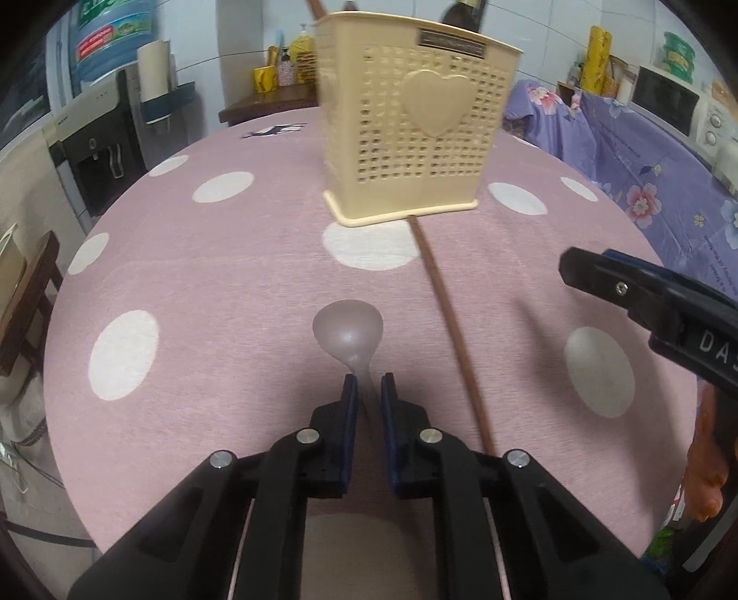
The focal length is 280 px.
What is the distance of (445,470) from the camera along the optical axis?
6.3 cm

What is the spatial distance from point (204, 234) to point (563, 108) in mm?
958

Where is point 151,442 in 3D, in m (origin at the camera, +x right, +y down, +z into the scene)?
(-0.114, 0.069, 0.102)

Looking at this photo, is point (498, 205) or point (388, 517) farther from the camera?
point (498, 205)

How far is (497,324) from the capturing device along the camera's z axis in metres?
0.16

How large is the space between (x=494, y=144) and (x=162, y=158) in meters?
0.85

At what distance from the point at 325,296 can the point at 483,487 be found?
5.10 inches

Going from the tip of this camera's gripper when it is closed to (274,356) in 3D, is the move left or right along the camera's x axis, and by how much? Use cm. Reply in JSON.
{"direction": "left", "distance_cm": 4.9}

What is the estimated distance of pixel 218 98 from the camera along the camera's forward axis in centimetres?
58.1

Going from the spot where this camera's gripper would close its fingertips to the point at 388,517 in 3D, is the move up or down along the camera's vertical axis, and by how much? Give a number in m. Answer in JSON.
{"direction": "down", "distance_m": 0.051}

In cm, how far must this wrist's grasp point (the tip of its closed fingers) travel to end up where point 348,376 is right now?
1.9

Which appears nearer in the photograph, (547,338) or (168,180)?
(547,338)

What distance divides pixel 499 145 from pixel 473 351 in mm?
418

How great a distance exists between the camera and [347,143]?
0.505ft

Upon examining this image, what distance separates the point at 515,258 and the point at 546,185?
21.0cm

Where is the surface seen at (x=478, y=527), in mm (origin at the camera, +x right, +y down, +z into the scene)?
(23, 46, 44)

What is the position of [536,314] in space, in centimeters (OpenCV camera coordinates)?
(11.0, 0.2, 16.3)

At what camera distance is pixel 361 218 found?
0.21 meters

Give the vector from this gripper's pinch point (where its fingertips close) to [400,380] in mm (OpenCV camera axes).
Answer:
(15, -1, 4)

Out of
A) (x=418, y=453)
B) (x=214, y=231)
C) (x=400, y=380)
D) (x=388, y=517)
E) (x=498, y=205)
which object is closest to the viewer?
(x=418, y=453)

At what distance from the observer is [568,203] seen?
0.28m

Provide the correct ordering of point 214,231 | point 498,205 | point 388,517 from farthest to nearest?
1. point 498,205
2. point 214,231
3. point 388,517

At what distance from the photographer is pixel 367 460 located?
0.361 ft

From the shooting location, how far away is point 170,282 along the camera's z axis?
0.552 ft

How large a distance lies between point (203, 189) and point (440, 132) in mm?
250

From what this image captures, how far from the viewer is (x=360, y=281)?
0.17 m

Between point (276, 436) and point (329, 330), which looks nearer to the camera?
point (276, 436)
